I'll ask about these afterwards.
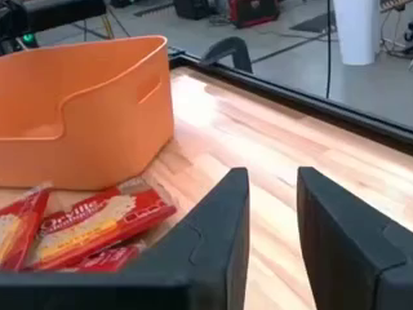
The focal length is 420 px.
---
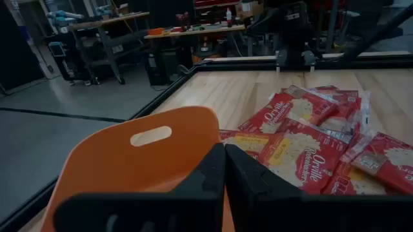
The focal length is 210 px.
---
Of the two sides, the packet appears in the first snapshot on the left.
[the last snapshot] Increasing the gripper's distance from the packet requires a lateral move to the left.
